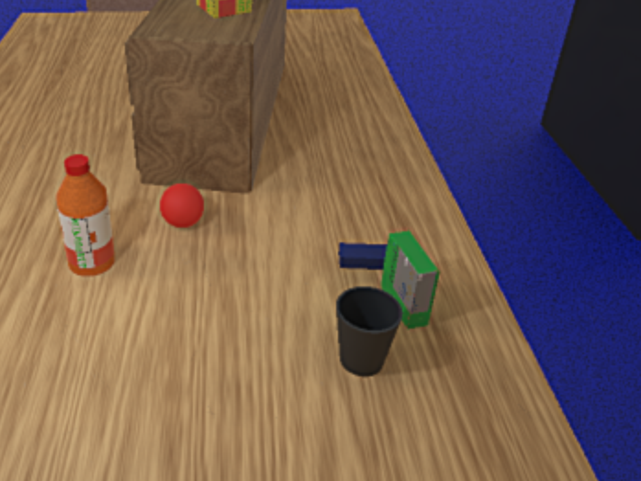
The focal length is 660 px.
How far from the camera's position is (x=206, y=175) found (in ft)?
3.29

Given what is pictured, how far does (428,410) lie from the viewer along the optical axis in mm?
737

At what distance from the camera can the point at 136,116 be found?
3.097 ft

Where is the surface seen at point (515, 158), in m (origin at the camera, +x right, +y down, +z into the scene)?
(0.714, -0.313, 2.601)

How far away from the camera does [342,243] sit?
35.76 inches

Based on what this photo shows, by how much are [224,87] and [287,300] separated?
30.8 cm

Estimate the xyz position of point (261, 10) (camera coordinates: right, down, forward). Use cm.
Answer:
(-8.8, -35.0, 98.0)

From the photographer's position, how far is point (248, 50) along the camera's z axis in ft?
2.86

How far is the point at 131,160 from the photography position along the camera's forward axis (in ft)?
3.51

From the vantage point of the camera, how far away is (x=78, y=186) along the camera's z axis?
2.532 ft

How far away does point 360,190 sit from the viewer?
3.443 ft

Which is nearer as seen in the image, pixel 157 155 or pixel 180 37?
pixel 180 37

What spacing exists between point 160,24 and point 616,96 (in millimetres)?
1827

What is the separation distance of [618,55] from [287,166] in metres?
1.63

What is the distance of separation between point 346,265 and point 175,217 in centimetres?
24.0
